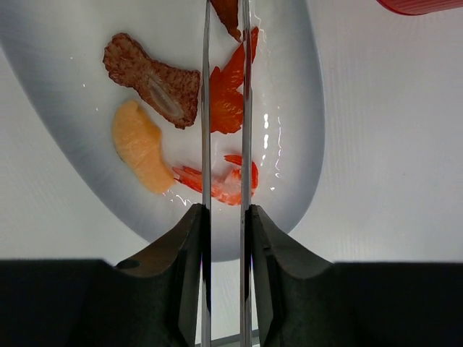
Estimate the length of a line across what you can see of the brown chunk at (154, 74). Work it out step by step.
Physical size: about 7.5 cm
Endpoints: (110, 42), (197, 106)
Apparent size = sqrt((197 - 110)^2 + (106 - 42)^2) = 108 px
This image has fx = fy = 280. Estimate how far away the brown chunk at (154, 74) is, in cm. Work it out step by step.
Distance from the camera = focal length * physical size / apparent size = 280 * 7.5 / 108 = 19.4 cm
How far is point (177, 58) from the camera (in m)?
0.21
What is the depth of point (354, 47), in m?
0.23
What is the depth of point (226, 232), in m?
0.26
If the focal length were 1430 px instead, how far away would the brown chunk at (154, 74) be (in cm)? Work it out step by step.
Distance from the camera = focal length * physical size / apparent size = 1430 * 7.5 / 108 = 99.3 cm
